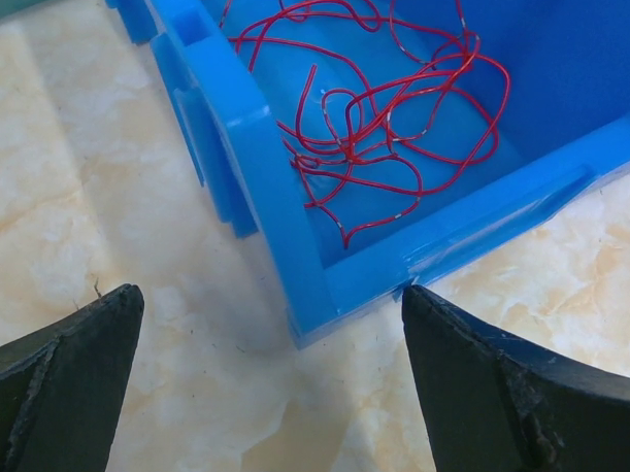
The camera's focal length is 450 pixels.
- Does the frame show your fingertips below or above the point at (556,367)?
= Above.
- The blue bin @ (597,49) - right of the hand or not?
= Yes.
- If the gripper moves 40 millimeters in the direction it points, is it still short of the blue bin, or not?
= Yes.
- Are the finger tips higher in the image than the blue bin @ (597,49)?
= No.
